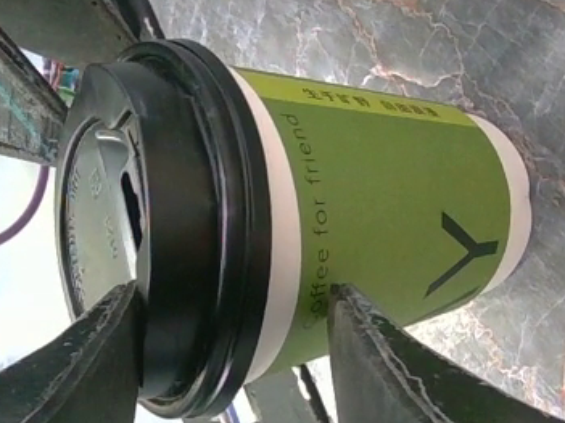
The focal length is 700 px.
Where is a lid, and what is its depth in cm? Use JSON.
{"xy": [163, 205], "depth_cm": 13.3}
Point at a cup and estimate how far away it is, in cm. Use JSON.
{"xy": [263, 188], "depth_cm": 14.0}
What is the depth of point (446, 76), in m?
0.226
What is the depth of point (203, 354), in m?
0.142
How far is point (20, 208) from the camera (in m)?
0.648
